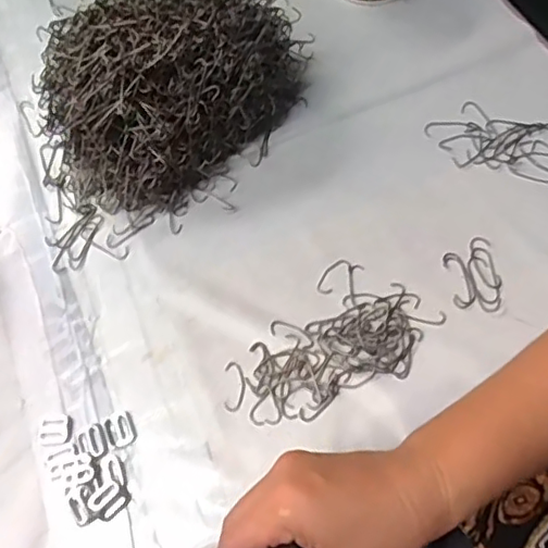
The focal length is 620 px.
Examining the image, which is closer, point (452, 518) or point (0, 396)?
point (452, 518)

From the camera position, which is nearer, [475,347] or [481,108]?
[475,347]

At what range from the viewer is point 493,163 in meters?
0.489

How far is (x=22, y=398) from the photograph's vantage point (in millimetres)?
432

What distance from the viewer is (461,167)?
0.490 m

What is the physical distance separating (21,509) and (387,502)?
0.236 m

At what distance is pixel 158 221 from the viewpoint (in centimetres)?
47.8

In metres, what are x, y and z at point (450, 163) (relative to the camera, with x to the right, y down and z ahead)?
(0.143, -0.090, 0.492)

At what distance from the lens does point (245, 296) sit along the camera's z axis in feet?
1.489

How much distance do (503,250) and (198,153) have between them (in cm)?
24.2

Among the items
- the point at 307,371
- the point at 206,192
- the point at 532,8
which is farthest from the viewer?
the point at 532,8

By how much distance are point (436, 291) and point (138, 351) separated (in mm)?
218

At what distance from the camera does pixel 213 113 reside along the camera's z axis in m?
0.460

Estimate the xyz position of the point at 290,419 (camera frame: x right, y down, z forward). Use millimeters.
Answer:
(11, 95, 419)

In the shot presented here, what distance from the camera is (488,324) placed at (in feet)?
1.437

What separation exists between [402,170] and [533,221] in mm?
106

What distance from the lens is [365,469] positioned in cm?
32.6

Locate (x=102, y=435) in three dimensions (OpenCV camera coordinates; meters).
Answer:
(-0.114, 0.106, 0.419)

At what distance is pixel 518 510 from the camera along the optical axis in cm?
37.3

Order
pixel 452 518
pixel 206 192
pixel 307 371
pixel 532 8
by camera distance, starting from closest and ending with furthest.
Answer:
pixel 452 518 → pixel 307 371 → pixel 206 192 → pixel 532 8

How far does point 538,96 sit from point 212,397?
0.360 metres

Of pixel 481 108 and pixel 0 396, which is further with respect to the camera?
pixel 481 108

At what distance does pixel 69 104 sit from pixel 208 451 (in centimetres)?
26.5
